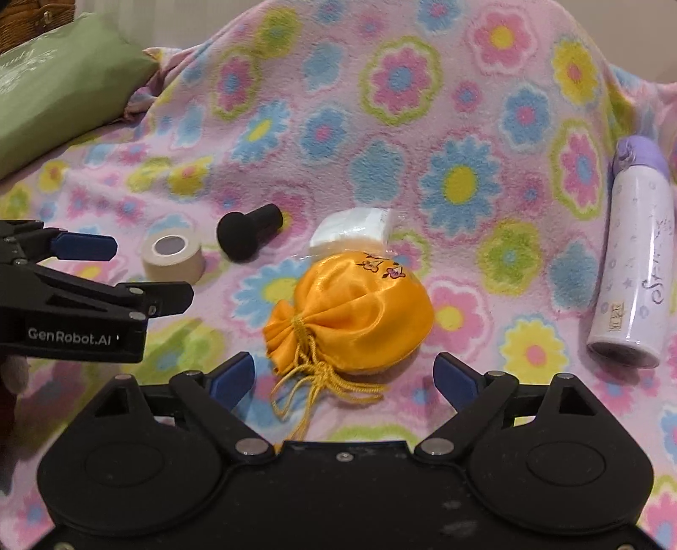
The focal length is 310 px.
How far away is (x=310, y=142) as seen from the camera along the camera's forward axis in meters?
0.25

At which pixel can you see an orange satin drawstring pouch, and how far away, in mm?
(355, 313), 145 mm

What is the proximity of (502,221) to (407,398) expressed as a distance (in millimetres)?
145

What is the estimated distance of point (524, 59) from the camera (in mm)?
172

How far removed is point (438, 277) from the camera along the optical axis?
0.744 feet

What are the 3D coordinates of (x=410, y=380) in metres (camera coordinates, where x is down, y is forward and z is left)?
(0.054, 0.162, -0.034)

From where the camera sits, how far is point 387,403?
15.0 cm

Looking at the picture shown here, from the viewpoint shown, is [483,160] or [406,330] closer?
[406,330]

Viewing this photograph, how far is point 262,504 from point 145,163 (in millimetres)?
378

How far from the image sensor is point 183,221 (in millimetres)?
261

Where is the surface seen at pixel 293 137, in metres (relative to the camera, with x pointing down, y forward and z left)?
(-0.125, 0.254, 0.047)

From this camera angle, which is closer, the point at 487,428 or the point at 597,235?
the point at 487,428

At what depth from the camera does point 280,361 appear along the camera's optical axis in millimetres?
144

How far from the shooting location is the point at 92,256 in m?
0.16

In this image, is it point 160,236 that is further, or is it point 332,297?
point 160,236

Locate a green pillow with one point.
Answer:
[55, 85]

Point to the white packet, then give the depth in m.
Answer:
(350, 233), 0.196 m

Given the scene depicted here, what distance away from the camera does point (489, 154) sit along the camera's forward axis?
0.20m

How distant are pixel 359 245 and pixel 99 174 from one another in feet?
1.07

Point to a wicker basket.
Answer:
[38, 16]
